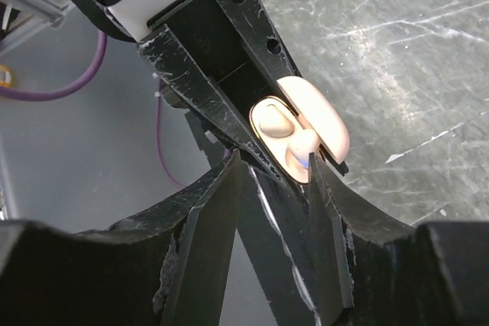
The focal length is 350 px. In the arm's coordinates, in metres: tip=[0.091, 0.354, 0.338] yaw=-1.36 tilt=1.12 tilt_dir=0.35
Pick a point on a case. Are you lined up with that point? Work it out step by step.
Case: at (324, 123)
Spot straight below the gripper: (291, 168)
Offset right in the picture: about 0.020 m
Offset up in the picture: about 0.020 m
Picture right, in the arm's axes = (cos(yaw), sin(yaw)) = (cos(-1.36), sin(-1.36)) = (0.209, -0.978)
Picture up, in the arm's axes = (-sin(yaw), cos(yaw)) = (0.978, 0.209)
Move = offset right * picture right + offset up * picture up = 0.020 * (0.209, -0.978) + 0.020 * (0.978, 0.209) = (0.024, -0.015) m
Goal = tip + move = (0.091, 0.354) + (0.024, -0.015) = (0.115, 0.339) m
Length of the move = sqrt(0.024^2 + (-0.015)^2) = 0.028 m
Lined up (within 0.02 m)? 0.028 >= 0.02, so no
